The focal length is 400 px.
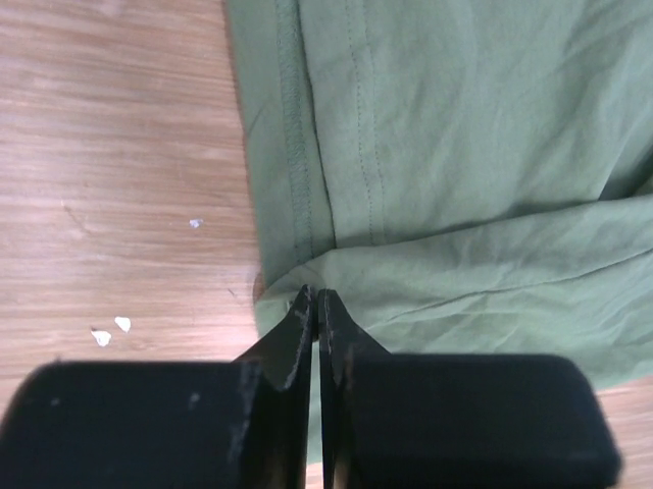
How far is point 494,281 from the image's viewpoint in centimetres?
17.3

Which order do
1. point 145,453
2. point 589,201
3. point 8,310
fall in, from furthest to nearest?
point 589,201, point 8,310, point 145,453

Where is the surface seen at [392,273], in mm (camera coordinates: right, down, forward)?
(27, 11, 168)

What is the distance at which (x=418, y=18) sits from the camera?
0.460ft

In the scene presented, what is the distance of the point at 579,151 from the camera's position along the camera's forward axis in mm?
168

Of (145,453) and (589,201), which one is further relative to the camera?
(589,201)

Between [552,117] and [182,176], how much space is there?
0.15 metres

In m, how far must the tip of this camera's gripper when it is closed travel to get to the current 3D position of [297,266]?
0.02

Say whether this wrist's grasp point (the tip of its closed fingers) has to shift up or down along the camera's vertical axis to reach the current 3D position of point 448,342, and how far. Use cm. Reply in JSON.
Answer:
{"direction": "down", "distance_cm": 2.7}

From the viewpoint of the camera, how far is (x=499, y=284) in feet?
0.57

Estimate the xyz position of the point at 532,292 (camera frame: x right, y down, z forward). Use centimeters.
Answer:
(9.3, 2.1, 18.0)

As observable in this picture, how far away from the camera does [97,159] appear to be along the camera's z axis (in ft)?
0.43

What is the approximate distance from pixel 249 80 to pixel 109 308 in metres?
0.10

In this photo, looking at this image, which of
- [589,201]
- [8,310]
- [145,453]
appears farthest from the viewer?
[589,201]

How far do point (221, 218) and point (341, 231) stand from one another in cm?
4.7

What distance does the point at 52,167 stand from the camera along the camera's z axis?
129 mm

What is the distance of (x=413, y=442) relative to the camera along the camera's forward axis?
30 millimetres

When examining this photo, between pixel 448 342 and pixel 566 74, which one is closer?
pixel 566 74

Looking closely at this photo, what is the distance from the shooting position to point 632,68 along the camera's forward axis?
16.0cm

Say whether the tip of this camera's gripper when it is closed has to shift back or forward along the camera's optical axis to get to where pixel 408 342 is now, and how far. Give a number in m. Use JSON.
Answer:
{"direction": "forward", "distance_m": 0.036}

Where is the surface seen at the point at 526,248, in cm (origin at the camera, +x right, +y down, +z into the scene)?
(8.8, 0.1, 17.5)

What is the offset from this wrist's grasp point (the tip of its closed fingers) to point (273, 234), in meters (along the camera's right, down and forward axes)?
(-0.018, -0.023, 0.010)

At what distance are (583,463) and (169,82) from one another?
0.457 ft

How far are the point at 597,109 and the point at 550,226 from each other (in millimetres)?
51

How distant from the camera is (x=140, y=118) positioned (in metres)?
0.13

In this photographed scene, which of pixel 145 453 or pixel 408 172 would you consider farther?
pixel 408 172

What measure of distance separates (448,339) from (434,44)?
0.13 metres
